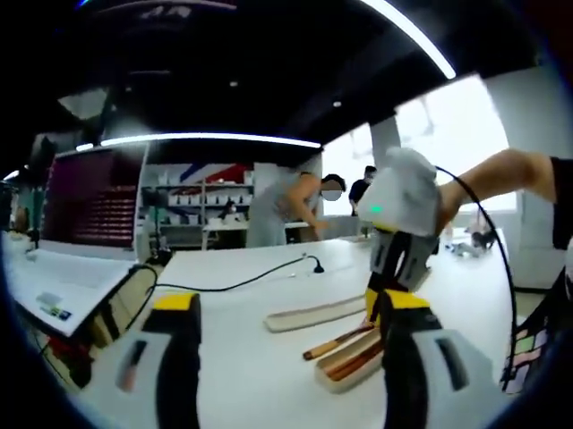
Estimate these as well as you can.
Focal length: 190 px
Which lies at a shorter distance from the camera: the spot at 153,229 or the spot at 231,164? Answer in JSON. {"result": "spot at 153,229"}
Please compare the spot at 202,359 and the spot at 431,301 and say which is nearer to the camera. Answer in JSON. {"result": "spot at 202,359"}
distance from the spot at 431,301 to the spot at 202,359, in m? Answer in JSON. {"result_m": 0.45}
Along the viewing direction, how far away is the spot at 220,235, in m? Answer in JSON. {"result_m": 3.39}
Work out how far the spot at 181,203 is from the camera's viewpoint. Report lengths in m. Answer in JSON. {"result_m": 4.16}
